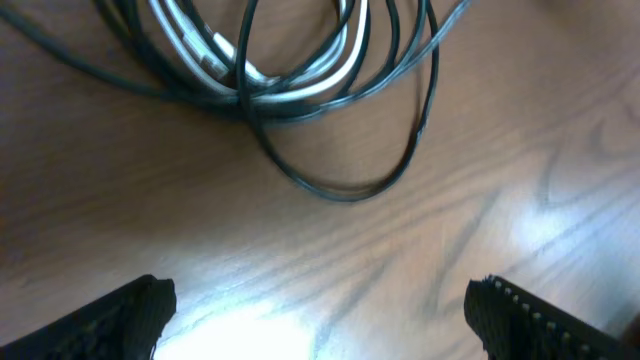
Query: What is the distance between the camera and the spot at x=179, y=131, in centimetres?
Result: ~15.9 centimetres
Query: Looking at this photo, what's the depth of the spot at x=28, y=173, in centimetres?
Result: ~13.3 centimetres
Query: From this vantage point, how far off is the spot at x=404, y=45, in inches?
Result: ~8.7 inches
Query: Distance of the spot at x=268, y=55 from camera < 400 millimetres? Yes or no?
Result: yes
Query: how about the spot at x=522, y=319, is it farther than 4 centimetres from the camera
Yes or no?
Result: yes
